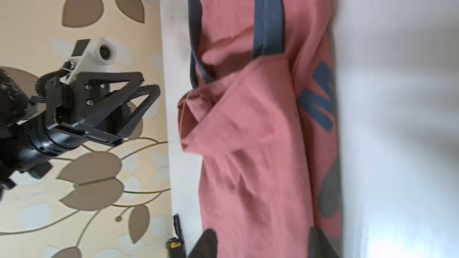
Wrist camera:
Cam view up-or-down from the gripper's centerline for the cloth at (x=257, y=111) ... Up.
fingertip plane to the cloth at (x=257, y=111) ... 7 centimetres.
